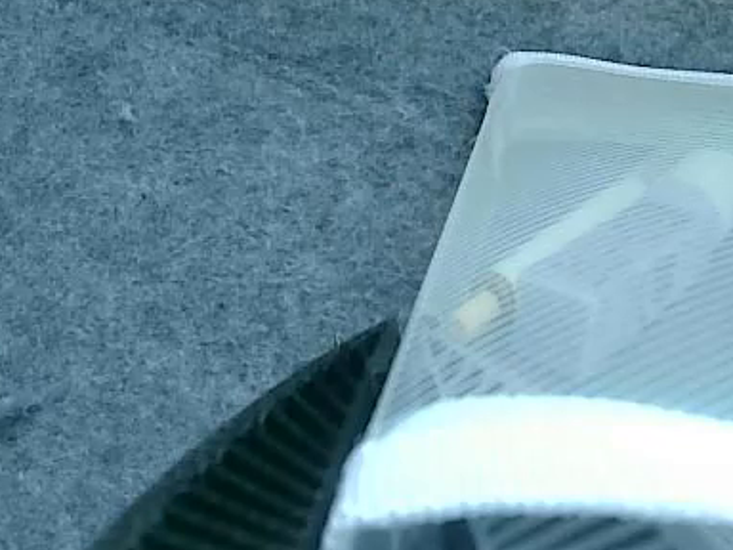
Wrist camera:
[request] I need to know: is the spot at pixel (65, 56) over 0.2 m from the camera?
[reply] yes
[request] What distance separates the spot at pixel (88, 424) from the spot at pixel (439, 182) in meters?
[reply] about 0.133 m
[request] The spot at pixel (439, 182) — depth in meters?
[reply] about 0.273 m
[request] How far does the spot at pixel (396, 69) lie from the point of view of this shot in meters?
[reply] about 0.278 m
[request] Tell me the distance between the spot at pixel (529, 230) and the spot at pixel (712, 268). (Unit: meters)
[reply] about 0.055 m
